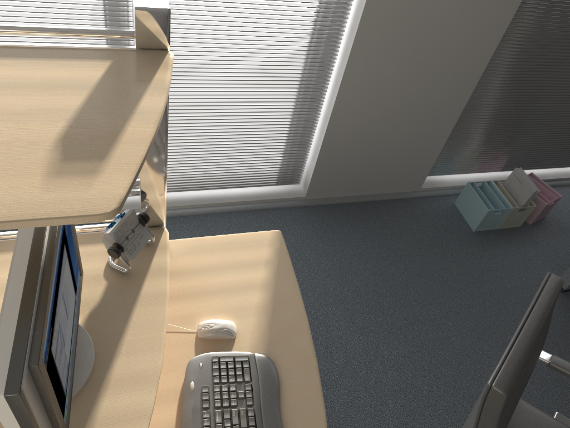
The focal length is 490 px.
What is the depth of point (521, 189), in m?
3.09
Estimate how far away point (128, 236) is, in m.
1.31
